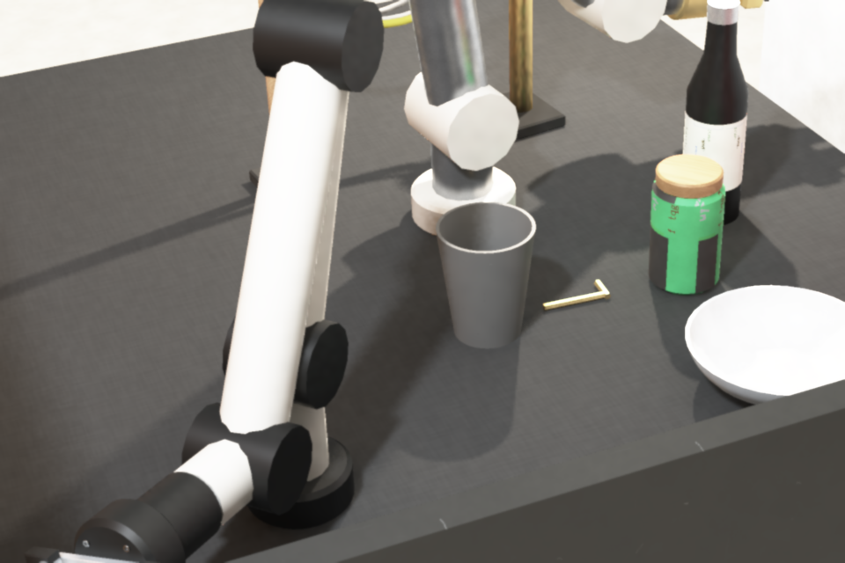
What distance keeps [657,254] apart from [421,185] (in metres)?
0.273

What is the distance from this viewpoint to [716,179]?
145.8 cm

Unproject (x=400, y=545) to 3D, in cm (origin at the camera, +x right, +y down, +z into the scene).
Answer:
(-0.9, 11.6, 70.0)

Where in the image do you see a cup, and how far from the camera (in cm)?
[486, 275], 140.3 cm

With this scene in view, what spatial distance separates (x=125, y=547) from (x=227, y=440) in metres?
0.140

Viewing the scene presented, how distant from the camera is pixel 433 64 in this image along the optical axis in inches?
60.43

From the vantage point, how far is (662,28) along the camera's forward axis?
2.034 metres

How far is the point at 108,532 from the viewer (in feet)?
3.410

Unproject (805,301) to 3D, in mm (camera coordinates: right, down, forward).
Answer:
(345, 18, 1441)

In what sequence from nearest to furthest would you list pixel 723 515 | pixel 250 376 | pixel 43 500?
1. pixel 723 515
2. pixel 250 376
3. pixel 43 500

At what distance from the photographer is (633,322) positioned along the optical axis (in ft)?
4.870

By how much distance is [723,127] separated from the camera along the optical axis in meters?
1.562

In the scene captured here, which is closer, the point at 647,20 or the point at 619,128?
the point at 647,20

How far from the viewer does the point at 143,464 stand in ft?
4.384

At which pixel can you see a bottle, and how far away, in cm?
(719, 102), 154.8 cm

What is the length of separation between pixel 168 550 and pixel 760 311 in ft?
2.095

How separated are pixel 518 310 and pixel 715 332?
17.7 centimetres

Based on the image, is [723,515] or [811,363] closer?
[723,515]

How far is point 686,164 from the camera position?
1484 mm
